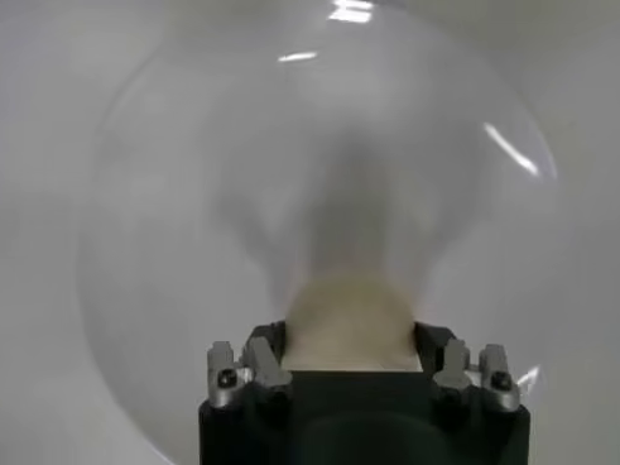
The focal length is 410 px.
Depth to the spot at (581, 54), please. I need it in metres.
0.297
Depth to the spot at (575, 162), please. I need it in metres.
0.294
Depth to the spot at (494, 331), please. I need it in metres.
0.284
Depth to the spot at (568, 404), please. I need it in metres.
0.288
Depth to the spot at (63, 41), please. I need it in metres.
0.270
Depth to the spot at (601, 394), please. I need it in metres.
0.291
